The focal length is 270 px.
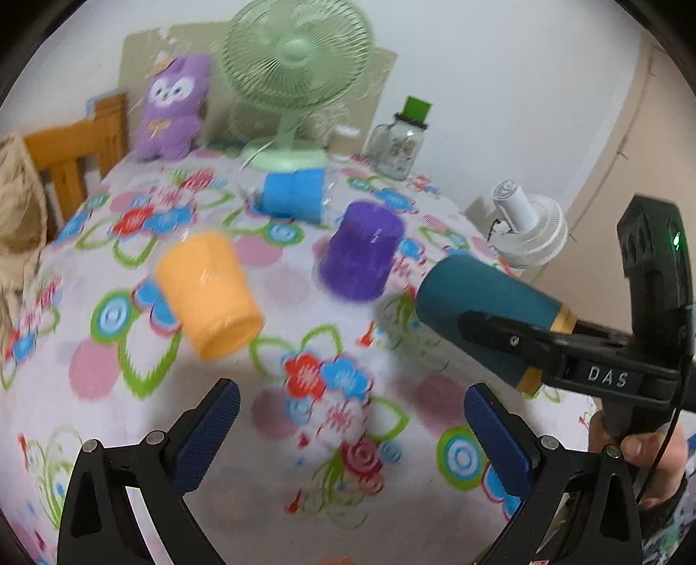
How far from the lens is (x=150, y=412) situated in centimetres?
13.2

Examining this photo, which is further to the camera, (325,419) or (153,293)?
(153,293)

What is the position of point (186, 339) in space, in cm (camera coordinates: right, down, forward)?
(-12.7, 4.2, 18.1)

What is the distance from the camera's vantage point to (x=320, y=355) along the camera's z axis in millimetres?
206

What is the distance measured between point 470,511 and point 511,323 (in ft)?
0.496

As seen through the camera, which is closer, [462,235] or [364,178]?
[462,235]

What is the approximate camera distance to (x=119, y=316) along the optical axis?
17.0cm

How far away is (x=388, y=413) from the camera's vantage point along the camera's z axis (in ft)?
0.605

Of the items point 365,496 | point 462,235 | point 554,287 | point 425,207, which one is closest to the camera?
point 365,496

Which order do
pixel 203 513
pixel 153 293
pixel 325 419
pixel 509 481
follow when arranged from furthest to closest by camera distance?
pixel 153 293 > pixel 325 419 > pixel 203 513 > pixel 509 481

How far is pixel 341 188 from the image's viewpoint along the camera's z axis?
0.437m

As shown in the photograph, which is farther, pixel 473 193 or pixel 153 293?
pixel 473 193

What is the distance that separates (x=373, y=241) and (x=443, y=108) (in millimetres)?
605

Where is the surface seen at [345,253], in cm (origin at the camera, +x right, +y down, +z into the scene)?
(-0.2, -2.4, 22.8)

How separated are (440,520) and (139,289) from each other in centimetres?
31.3

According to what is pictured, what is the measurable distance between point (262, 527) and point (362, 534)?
6.3 cm

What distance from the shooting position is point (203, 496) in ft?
0.349

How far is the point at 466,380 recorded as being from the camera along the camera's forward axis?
0.737 feet

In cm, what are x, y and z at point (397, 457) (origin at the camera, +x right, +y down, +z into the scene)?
(3.5, 12.3, 16.0)

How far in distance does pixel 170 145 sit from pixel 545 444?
58.0 cm

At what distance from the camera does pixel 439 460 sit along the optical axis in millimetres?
163

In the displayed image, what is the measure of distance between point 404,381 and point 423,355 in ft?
0.121

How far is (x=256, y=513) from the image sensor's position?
110 millimetres
